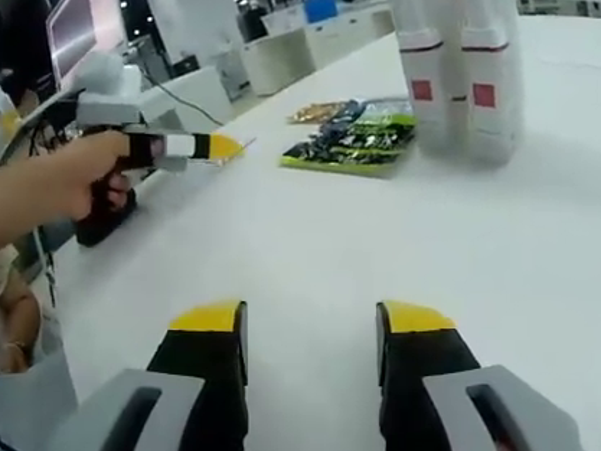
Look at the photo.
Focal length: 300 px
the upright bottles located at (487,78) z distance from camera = 0.139 metres
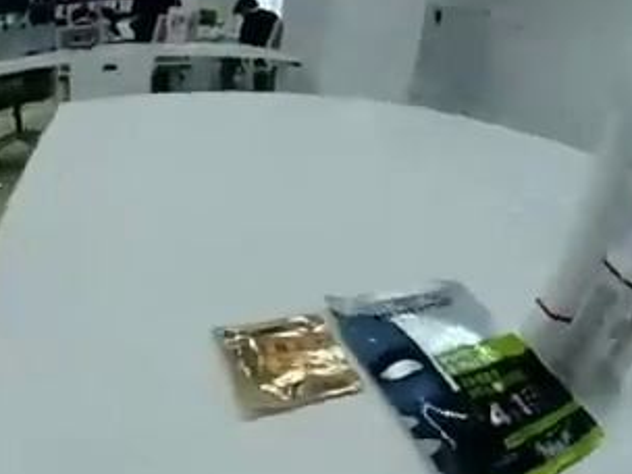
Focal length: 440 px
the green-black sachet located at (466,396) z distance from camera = 0.210 metres
